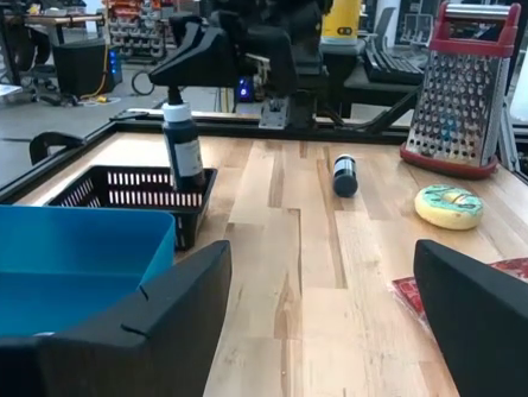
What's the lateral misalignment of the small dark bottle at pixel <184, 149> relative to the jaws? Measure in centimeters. left: 12.0
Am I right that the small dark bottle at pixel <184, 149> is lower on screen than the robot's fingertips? no
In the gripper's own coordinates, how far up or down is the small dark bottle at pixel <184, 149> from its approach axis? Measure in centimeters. down: 4.2
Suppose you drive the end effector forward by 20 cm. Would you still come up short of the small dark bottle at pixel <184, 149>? yes
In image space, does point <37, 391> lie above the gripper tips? no
